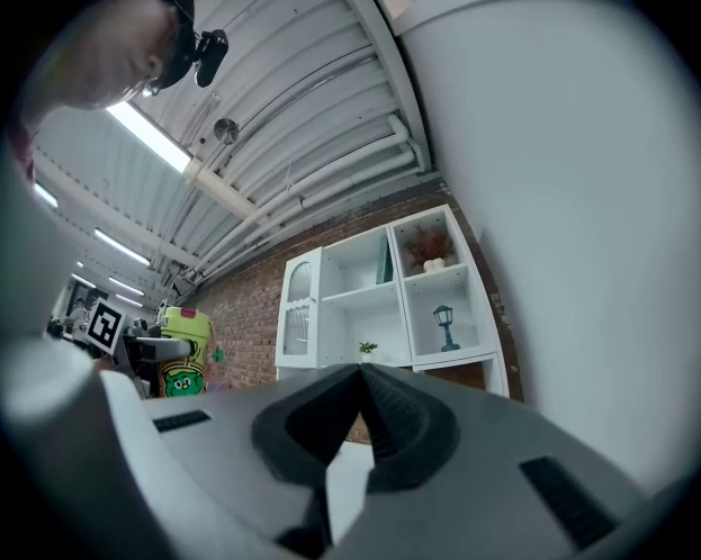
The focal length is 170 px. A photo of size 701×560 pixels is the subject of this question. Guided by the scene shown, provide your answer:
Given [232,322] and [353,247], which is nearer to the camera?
[353,247]

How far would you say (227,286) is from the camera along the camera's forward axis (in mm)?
2267

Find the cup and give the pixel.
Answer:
(187, 325)

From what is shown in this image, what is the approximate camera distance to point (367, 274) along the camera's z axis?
1.038 m

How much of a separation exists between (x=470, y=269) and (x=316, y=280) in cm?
71.5

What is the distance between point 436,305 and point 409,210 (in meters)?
0.782

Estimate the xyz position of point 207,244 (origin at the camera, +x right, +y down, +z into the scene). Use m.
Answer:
(-2.433, -0.595, 2.392)

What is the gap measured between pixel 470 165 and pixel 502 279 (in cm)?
58.1

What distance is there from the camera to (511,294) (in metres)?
0.584

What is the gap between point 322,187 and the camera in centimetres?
136.4

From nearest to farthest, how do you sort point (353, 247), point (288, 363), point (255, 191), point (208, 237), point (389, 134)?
point (288, 363)
point (353, 247)
point (389, 134)
point (255, 191)
point (208, 237)

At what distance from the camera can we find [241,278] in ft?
6.910

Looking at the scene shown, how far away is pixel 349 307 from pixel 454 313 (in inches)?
21.51

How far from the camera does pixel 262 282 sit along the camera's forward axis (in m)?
1.772

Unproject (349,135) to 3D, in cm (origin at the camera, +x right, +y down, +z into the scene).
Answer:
(-2.1, -126.4, 122.0)

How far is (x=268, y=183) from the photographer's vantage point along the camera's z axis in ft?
5.257

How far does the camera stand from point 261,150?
1263 millimetres

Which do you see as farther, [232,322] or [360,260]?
[232,322]
